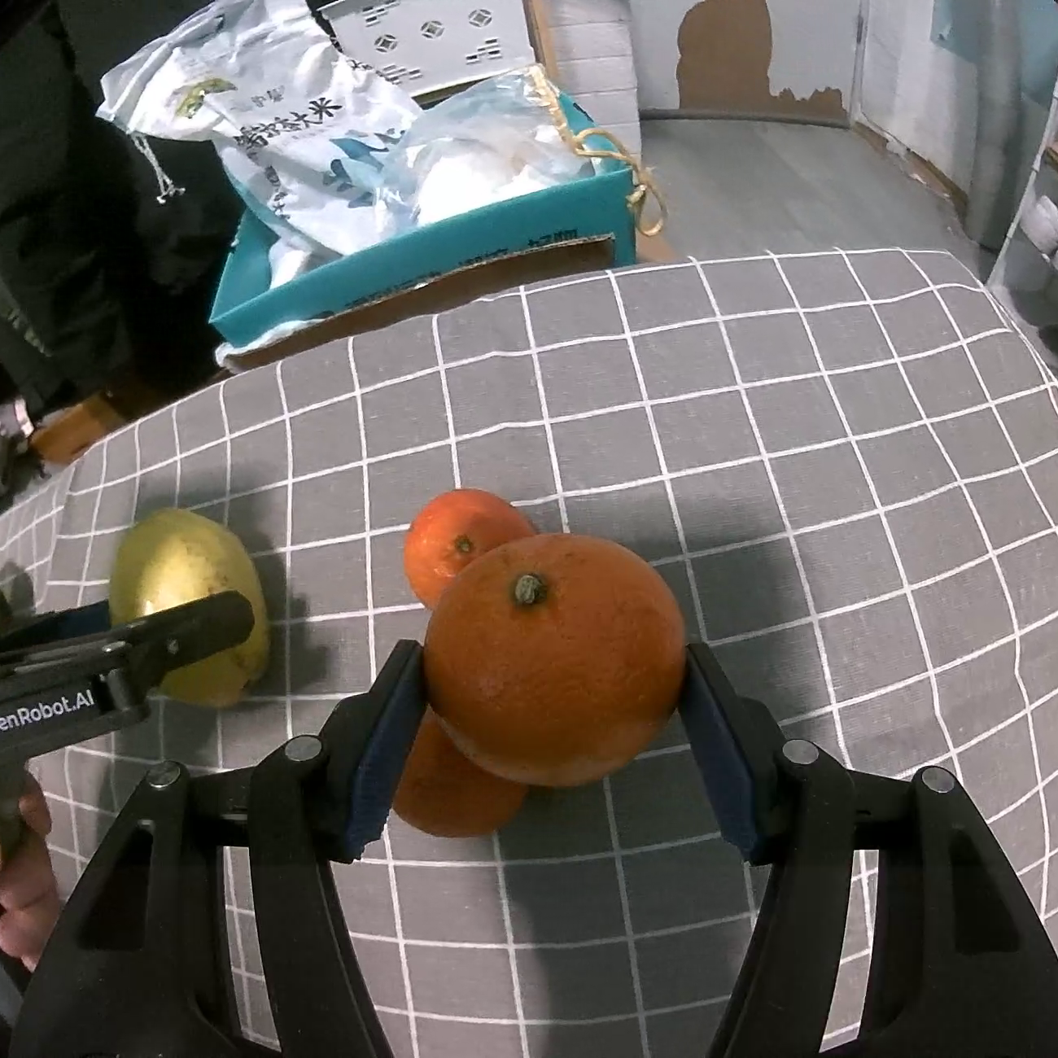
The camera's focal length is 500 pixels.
**Question:** Pushing the yellow pear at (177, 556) leftward: does that bring it nearer the image centre?
**Answer:** No

**Question:** In which direction, leftward or rightward from the camera, would a sideways sweep of the yellow pear bring it into contact with the smaller orange at (461, 523)?
**Answer:** Rightward

**Question:** Leaving out the nearer of the yellow pear and the big orange at (553, 644) to the camera, is the big orange at (553, 644) the one left?
**Answer:** No

**Question:** A gripper starting at the camera moves straight at a fixed speed. Which of the big orange at (553, 644) or the yellow pear takes more time to reach?
**Answer:** The yellow pear

